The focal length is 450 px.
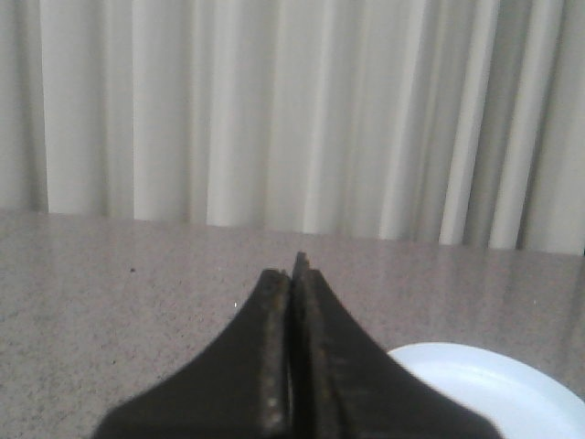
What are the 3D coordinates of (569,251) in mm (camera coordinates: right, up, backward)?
(475, -91, -778)

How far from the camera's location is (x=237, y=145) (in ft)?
2.507

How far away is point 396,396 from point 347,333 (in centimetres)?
2.2

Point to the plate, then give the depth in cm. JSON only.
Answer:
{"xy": [498, 392], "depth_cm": 40.5}

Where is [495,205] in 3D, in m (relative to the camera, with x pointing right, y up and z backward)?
(0.348, -0.010, -0.775)

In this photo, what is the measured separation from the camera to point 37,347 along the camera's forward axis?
16.85 inches

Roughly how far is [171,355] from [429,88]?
0.561 metres

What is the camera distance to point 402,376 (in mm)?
72

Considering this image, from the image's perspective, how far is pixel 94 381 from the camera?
38.6cm

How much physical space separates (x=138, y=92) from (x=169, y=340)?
0.455 m

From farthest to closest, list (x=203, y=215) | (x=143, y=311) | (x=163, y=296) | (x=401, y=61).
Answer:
(x=203, y=215) → (x=401, y=61) → (x=163, y=296) → (x=143, y=311)

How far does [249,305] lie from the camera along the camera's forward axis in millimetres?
99

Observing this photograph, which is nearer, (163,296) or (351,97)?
(163,296)

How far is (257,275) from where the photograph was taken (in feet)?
2.001

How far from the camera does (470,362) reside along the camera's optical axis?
42.4cm

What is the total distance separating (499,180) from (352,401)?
2.569 feet

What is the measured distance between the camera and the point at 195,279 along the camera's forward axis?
1.923ft

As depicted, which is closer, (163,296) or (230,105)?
(163,296)
